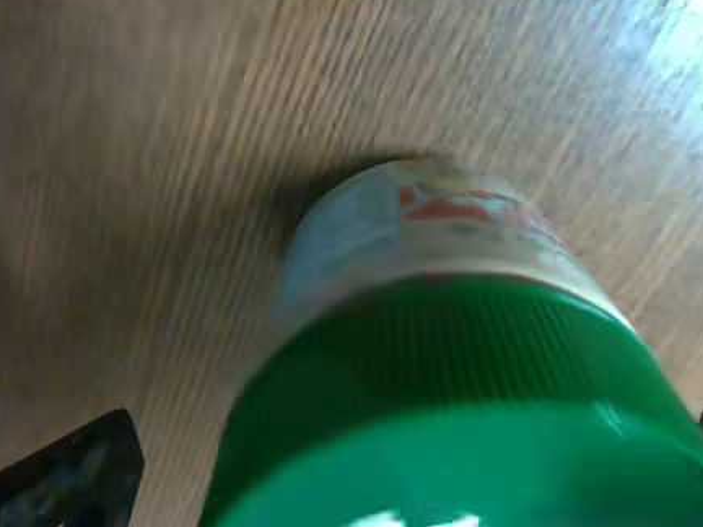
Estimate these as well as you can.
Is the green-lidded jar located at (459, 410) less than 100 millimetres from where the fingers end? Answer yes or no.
yes
